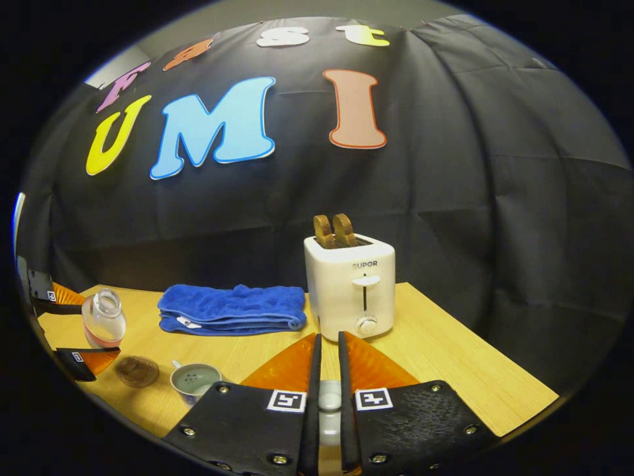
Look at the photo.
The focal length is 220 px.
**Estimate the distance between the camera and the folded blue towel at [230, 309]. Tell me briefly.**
Close to 36.4 cm.

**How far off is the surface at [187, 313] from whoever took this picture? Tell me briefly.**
Roughly 34.1 cm from the viewpoint.

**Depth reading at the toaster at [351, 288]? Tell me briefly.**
27.2 cm.

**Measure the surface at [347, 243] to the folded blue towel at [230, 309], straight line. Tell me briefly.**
About 26.5 cm apart.

